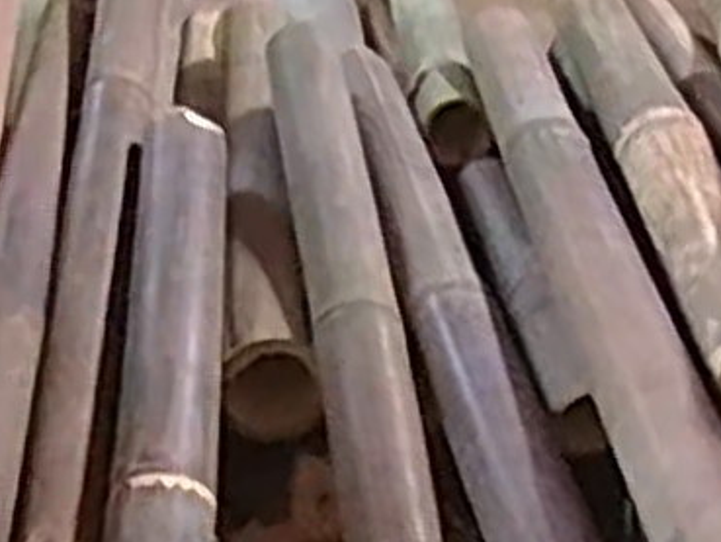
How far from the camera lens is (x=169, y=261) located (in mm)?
904

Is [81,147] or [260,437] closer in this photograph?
[260,437]

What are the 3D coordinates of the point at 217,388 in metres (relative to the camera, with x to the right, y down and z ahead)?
(-0.083, 0.068, 0.855)

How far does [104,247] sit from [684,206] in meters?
0.36

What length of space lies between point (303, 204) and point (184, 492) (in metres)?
0.25

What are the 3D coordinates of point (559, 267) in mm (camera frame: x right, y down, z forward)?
(117, -2, 851)

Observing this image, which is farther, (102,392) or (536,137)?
(536,137)

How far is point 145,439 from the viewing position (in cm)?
80.4

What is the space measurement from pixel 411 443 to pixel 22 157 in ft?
1.27

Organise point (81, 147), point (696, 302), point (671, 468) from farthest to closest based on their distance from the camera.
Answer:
1. point (81, 147)
2. point (696, 302)
3. point (671, 468)

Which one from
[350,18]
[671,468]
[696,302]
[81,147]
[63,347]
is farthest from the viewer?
[350,18]

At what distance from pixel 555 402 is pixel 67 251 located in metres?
0.33

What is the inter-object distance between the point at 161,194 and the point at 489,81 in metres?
0.27

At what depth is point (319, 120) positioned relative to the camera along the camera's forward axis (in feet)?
3.34

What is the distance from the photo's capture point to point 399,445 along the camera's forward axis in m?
0.80

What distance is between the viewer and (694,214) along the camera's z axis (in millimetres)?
850

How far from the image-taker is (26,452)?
2.673 feet

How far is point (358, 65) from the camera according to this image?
1.11m

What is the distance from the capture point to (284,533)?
87.8 cm

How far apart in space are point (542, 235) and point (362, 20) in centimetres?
59.9

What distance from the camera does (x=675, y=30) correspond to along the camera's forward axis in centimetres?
114.3

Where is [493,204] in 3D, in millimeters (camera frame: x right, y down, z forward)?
(91, -46, 1003)

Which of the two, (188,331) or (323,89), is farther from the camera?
(323,89)
